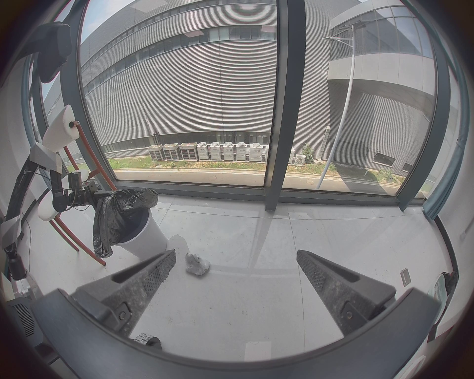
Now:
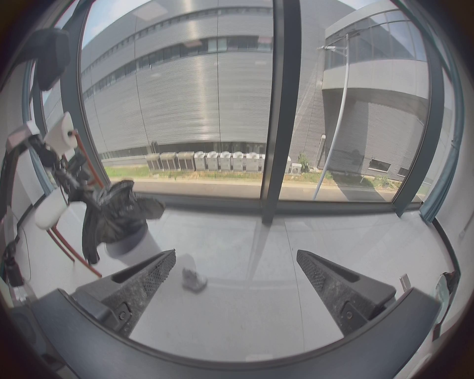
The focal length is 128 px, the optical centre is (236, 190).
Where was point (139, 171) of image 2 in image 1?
[142, 162]
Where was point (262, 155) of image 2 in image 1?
[266, 145]
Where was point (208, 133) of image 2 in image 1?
[211, 123]
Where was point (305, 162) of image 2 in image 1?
[309, 153]
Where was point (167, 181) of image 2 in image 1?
[169, 171]
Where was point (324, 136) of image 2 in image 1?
[328, 127]
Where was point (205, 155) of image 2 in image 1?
[208, 144]
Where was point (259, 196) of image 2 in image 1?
[263, 185]
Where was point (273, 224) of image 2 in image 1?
[276, 213]
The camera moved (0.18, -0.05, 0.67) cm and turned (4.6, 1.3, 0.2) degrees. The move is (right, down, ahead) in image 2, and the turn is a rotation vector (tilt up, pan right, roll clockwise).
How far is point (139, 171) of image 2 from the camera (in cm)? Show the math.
Same point in image 1: (142, 162)
Lens distortion: too large to triangulate
Depth by eye ≈ 79.9 cm
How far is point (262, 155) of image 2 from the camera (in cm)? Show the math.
Same point in image 1: (266, 145)
Lens distortion: small
With the camera's turn undone = (266, 145) rotated by (-4.6, -1.3, -0.2) degrees = (262, 156)
Disparity in y = 156 - 155 = 1 px, too small to triangulate
Depth by eye ≈ 67.5 cm
